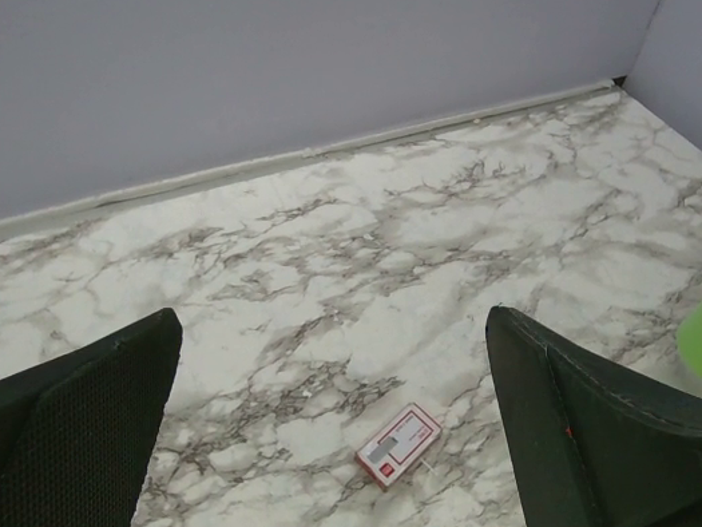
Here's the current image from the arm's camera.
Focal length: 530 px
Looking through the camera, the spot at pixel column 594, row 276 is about 58cm away.
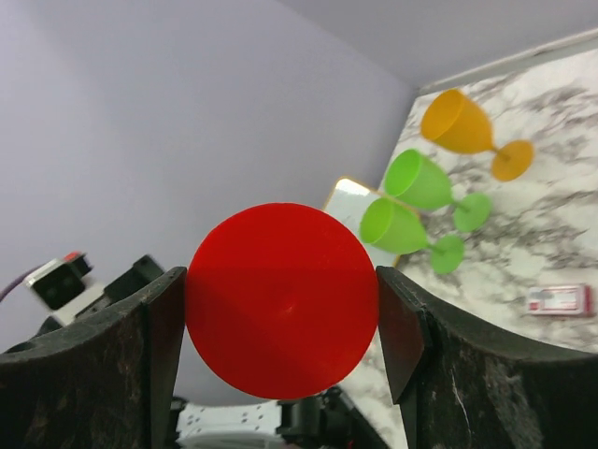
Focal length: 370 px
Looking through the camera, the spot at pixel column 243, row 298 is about 14cm away.
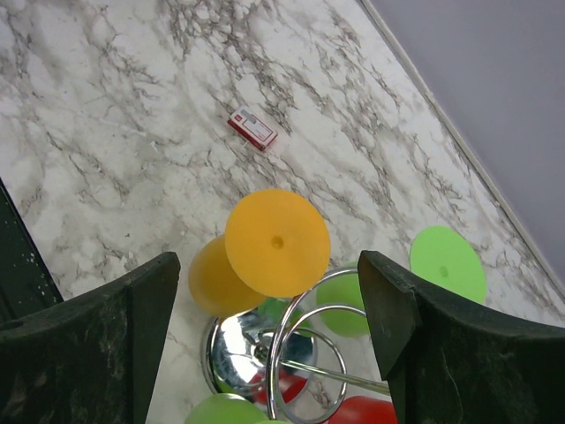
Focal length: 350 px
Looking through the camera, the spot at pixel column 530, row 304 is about 62cm away.
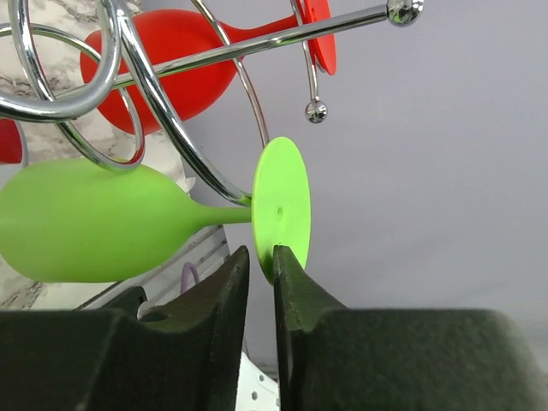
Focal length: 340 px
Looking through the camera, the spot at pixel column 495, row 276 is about 46cm away.
